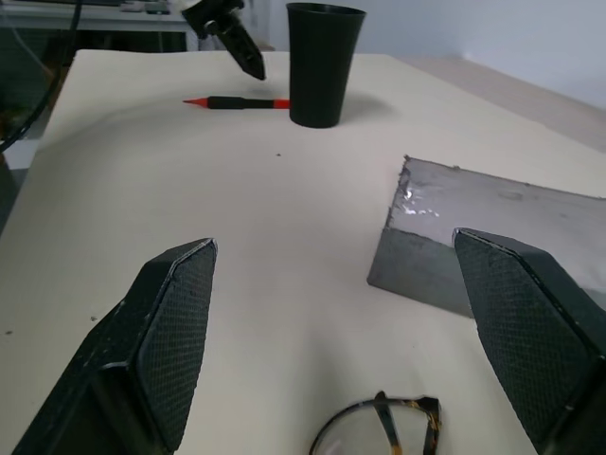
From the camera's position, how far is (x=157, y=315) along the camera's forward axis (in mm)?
64

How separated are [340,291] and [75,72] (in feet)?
1.67

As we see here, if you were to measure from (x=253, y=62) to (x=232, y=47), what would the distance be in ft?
0.10

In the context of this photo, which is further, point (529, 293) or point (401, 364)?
point (401, 364)

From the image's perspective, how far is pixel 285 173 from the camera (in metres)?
0.33

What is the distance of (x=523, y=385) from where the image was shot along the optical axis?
72 mm

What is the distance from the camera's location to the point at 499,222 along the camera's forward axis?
0.886ft

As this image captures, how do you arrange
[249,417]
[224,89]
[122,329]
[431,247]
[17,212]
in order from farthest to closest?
[224,89] > [17,212] > [431,247] > [249,417] > [122,329]

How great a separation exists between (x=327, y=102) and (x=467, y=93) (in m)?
0.33

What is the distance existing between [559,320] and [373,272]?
0.16 metres

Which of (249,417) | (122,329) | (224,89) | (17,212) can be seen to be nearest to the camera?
(122,329)

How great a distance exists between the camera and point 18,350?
0.570ft

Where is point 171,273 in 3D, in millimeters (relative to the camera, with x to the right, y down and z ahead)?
(-25, 9, 74)

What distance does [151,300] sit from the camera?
2.61 inches

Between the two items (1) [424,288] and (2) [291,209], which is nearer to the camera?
(1) [424,288]

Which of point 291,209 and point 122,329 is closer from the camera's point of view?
point 122,329

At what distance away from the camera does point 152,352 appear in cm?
6.2

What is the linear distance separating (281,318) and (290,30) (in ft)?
0.97

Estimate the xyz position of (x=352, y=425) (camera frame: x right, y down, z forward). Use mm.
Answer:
(23, 84, 157)

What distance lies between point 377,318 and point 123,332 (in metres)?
0.17

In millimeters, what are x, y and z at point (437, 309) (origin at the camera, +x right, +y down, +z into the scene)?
(81, 48, 216)

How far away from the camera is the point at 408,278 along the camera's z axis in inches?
8.47

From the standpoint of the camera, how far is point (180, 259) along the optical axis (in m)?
0.08
